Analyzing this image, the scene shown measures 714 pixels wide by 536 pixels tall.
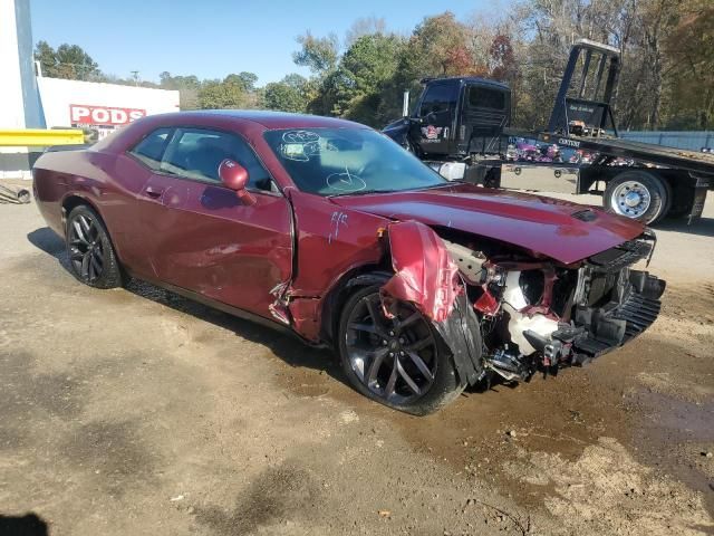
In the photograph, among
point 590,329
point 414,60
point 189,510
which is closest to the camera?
point 189,510

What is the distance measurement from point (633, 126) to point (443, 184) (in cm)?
3670

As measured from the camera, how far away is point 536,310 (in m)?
2.98

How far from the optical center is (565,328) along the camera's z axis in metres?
2.98

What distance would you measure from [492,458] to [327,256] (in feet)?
4.43

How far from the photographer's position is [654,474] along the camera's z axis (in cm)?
276

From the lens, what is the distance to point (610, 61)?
35.3ft

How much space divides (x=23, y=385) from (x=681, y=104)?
119ft

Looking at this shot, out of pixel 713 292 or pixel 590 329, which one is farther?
pixel 713 292

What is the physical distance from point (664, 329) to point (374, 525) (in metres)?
3.38

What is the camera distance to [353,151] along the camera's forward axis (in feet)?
13.5

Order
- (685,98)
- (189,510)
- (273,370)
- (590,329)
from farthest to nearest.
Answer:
(685,98) > (273,370) > (590,329) > (189,510)

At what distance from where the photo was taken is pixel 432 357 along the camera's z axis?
3061 mm

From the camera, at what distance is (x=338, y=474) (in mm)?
2697

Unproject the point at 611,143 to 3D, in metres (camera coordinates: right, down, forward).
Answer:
(4.13, -2.02, 9.55)

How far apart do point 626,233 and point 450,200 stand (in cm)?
100

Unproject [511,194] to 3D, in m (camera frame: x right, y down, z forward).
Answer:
(1.02, -0.48, 3.90)

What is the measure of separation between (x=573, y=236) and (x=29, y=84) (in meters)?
16.5

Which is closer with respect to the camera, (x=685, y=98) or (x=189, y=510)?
(x=189, y=510)

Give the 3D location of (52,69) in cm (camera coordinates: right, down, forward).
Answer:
(-3530, -2299, 6844)

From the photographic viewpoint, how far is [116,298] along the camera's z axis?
5.05 metres

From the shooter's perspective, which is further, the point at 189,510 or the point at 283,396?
the point at 283,396

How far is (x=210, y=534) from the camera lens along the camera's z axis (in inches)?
90.3
